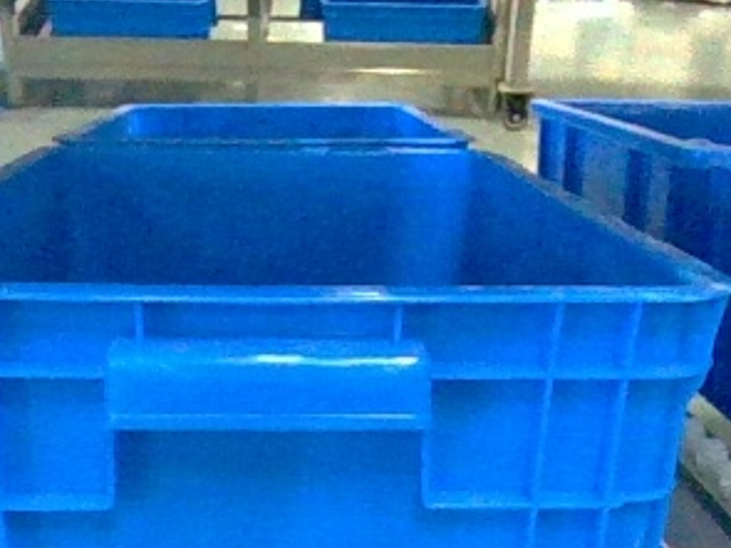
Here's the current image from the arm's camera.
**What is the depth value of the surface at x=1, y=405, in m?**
0.325

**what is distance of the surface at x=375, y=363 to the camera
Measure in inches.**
12.5

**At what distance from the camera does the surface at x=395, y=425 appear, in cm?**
32.0

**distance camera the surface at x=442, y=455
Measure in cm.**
34.3

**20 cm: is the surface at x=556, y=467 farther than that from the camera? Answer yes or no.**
Yes.

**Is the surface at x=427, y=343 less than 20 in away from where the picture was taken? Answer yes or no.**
Yes.

